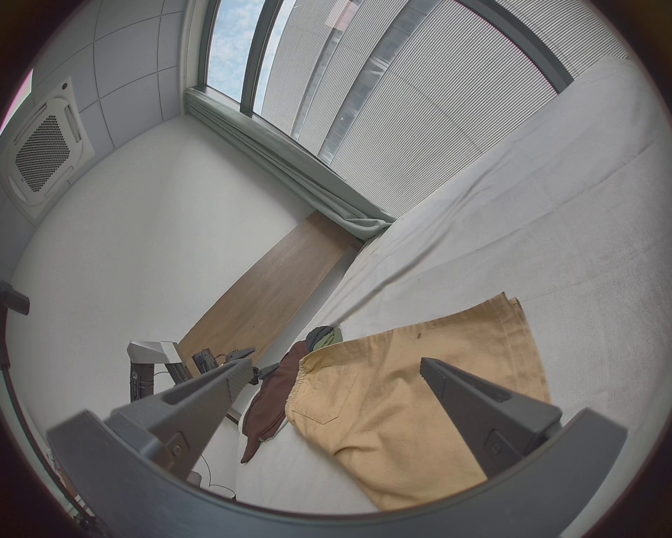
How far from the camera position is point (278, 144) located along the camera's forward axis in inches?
42.91

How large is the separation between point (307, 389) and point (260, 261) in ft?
2.955

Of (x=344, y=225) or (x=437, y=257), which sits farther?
(x=344, y=225)

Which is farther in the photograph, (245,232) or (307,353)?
(245,232)

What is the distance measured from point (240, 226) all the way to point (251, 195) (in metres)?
0.271

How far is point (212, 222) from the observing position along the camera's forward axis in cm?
106.0

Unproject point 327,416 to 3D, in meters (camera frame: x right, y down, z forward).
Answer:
(-0.011, 0.238, 0.245)

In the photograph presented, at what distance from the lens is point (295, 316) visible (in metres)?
1.070

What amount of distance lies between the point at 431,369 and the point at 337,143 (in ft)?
4.288

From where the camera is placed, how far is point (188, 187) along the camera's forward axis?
104.7 cm

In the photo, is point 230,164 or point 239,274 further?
point 230,164

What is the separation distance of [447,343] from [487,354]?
5.9cm

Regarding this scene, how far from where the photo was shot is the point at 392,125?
0.799m

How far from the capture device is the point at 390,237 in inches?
37.56

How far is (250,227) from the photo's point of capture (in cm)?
115.7

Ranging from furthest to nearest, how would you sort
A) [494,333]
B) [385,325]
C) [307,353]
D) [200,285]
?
[200,285]
[307,353]
[385,325]
[494,333]

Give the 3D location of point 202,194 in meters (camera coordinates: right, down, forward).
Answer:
(-0.960, -0.546, 1.077)

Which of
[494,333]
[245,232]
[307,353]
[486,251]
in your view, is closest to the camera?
[494,333]

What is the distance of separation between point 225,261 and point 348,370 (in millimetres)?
1027

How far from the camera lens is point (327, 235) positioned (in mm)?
1331

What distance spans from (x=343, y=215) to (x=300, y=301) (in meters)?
0.648

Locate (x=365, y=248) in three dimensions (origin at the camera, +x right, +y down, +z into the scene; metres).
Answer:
(0.213, -0.153, 1.240)

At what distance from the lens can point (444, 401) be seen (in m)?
0.063
